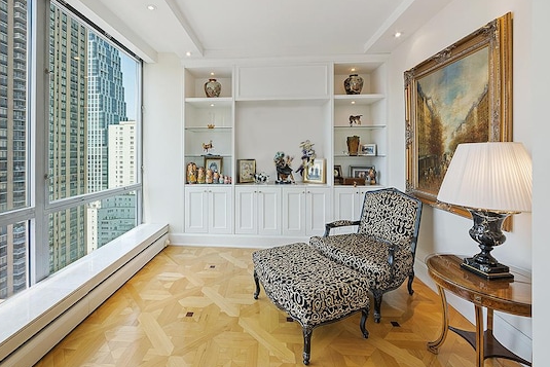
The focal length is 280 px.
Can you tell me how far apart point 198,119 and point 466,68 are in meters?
3.50

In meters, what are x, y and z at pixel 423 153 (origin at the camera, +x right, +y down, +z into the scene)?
(1.55, -0.32, 3.05)

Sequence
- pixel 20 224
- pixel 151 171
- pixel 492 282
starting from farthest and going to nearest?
pixel 151 171
pixel 20 224
pixel 492 282

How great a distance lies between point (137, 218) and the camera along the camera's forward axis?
160 inches

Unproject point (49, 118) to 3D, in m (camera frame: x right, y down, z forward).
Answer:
(-1.94, -0.56, 2.26)

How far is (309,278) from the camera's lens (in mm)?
2063

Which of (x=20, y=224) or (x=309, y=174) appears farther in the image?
(x=309, y=174)

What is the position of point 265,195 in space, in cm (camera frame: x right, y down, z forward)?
(-15, 17, 406)

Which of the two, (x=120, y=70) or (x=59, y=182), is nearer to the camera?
(x=59, y=182)

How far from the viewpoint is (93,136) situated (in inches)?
114

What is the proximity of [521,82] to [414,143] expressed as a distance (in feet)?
4.39

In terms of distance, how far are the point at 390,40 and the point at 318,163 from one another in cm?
180

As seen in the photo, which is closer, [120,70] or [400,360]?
[400,360]

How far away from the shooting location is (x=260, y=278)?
95.3 inches

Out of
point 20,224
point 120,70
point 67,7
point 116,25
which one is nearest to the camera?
point 20,224

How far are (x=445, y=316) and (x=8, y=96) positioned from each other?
3399 mm

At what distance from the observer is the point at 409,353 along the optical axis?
1990mm

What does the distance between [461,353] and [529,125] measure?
154 centimetres

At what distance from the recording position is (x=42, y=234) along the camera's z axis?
2226 mm

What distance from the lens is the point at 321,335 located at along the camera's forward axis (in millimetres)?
2153

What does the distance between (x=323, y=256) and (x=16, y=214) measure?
2444mm

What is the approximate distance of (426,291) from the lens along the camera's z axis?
296cm

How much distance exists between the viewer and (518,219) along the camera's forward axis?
1967mm
